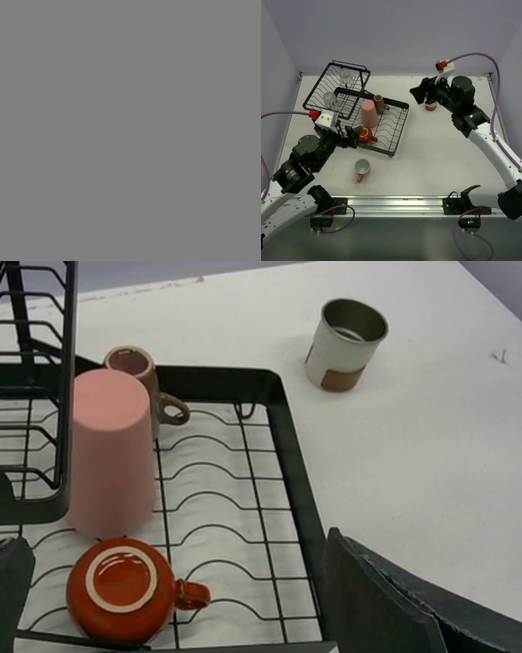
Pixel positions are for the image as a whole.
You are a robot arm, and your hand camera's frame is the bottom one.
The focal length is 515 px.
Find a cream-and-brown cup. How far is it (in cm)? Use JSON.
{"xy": [346, 346], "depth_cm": 55.7}
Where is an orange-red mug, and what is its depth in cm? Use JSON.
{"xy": [123, 589], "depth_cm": 36.0}
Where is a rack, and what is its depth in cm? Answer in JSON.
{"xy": [297, 501], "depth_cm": 47.6}
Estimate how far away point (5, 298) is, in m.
0.629
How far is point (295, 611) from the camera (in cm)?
43.8
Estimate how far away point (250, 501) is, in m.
0.491
